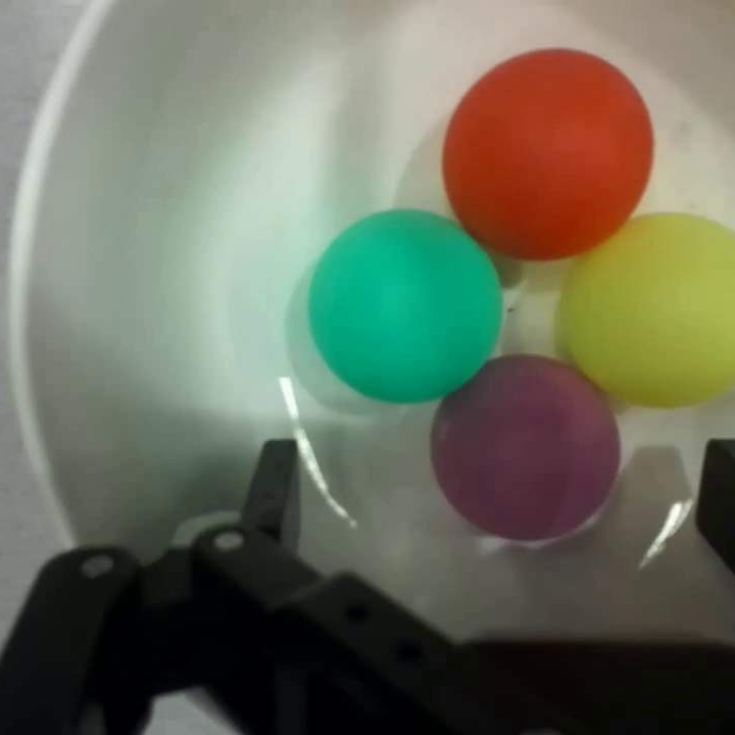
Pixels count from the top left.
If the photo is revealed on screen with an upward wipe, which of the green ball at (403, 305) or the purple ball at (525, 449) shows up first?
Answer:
The purple ball
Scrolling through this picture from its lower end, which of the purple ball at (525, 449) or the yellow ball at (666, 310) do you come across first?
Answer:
The purple ball
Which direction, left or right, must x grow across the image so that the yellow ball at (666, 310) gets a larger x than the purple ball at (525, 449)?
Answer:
Right
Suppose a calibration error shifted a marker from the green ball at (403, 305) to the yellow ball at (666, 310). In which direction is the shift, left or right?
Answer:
Right
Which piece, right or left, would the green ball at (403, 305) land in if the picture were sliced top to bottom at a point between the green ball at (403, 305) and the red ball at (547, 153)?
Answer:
Left
